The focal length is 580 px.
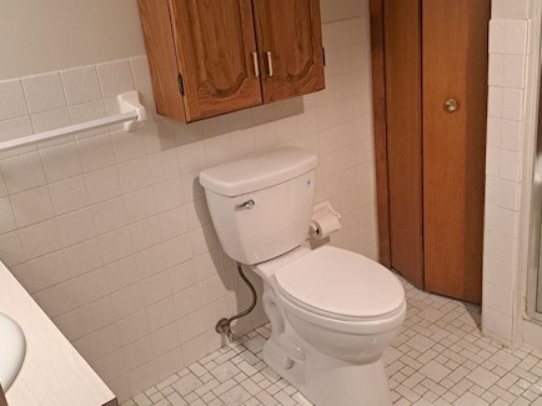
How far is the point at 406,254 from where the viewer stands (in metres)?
2.72

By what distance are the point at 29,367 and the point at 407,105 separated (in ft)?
5.99

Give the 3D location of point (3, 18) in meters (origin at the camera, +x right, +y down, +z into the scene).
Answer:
(-0.75, -0.52, 1.64)

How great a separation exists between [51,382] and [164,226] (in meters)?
1.07

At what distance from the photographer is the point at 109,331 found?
82.3 inches

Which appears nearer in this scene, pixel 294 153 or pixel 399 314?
pixel 399 314

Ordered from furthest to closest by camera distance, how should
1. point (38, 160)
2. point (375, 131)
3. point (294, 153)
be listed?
point (375, 131)
point (294, 153)
point (38, 160)

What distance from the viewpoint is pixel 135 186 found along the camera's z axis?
2.01 m

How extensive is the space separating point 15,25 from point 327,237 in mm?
1545

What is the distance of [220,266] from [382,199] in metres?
0.88

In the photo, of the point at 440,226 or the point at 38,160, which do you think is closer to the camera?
the point at 38,160

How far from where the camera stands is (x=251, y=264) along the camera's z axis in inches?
84.1

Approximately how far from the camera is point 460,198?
2.39 m

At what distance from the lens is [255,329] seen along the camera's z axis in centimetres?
253

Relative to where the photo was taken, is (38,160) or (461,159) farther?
(461,159)

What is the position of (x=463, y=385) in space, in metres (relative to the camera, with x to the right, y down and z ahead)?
(0.69, 0.65, 2.08)

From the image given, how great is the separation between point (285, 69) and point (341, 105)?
1.79 ft

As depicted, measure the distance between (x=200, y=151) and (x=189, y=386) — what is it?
2.94 feet

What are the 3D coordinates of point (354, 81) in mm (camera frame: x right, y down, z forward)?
(363, -530, 2489)

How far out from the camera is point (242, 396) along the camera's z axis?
217cm

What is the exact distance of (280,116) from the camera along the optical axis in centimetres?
231

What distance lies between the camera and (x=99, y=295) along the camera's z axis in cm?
203

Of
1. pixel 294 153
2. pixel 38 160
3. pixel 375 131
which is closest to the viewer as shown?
pixel 38 160
